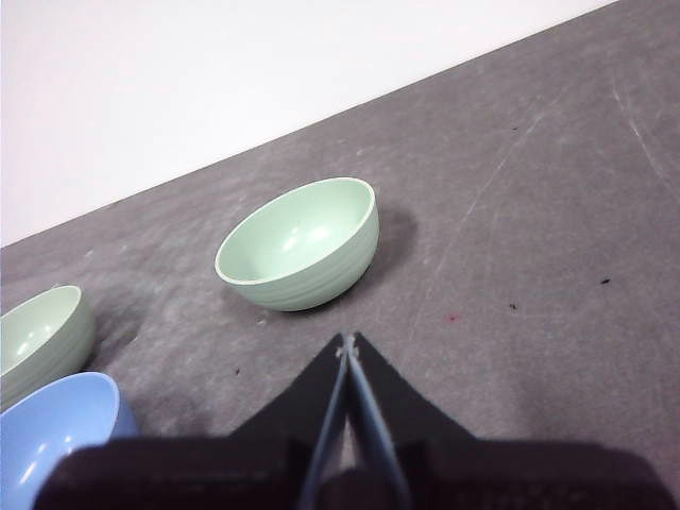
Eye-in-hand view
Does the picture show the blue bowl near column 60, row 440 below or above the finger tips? below
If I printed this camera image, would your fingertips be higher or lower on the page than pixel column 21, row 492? higher
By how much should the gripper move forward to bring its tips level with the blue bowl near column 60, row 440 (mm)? 143
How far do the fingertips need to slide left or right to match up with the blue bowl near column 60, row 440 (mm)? 196 left
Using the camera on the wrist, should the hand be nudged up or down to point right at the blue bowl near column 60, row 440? down
